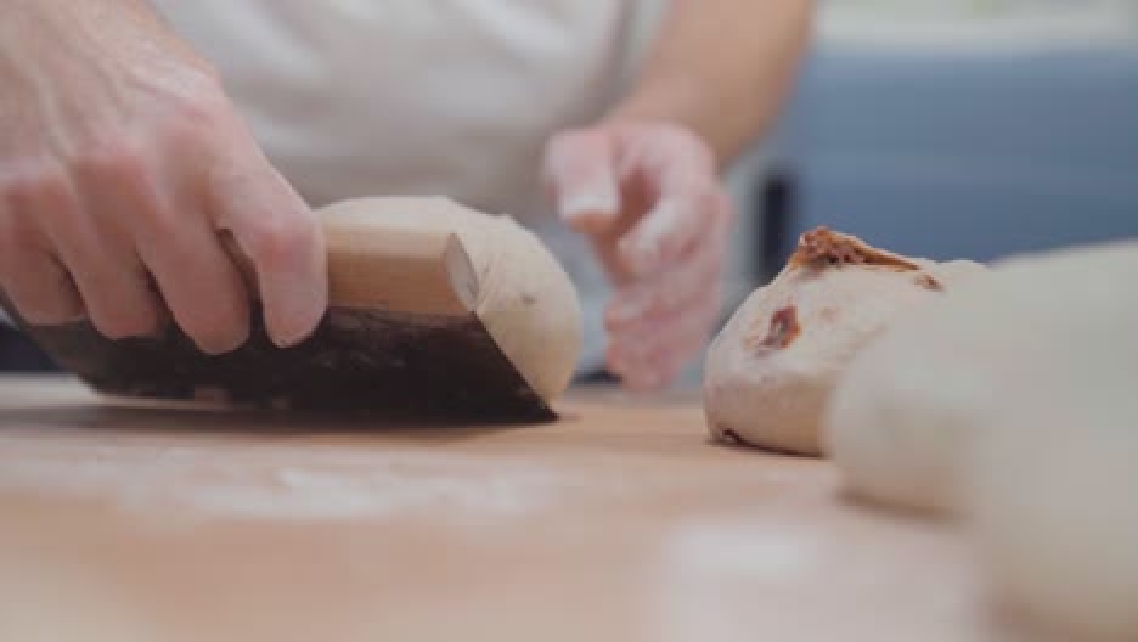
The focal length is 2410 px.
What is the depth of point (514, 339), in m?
0.71
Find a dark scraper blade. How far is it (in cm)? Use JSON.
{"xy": [317, 368], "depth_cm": 73.5}
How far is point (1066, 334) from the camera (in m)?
0.50
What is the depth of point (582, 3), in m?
1.07
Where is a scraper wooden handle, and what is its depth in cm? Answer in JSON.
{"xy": [390, 268], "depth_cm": 67.6}
